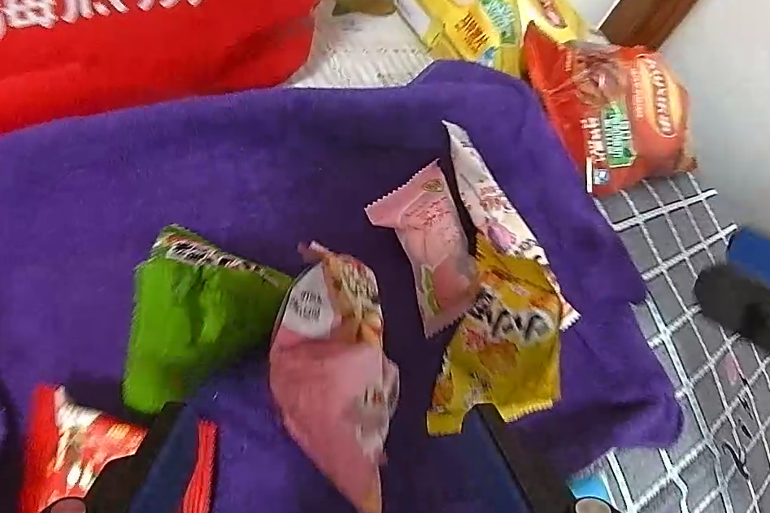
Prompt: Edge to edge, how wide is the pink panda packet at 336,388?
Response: 4.4 centimeters.

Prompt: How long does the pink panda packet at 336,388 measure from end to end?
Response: 7.2 centimeters.

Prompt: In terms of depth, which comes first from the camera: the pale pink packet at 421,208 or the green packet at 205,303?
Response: The green packet.

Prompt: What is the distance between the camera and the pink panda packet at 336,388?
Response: 15.7 centimeters.

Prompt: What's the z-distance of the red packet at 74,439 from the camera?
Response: 15.3 centimeters.

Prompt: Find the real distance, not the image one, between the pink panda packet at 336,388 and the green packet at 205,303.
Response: 5.1 centimeters.

